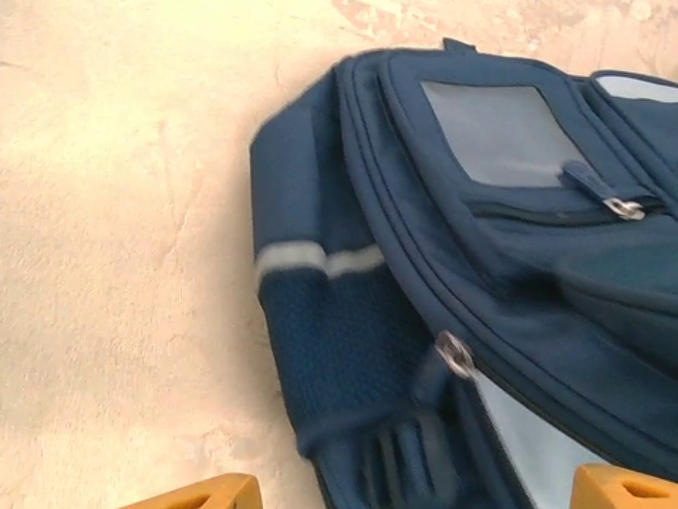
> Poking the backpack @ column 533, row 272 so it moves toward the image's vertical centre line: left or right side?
right
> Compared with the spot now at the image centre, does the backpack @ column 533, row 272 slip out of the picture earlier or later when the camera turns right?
later
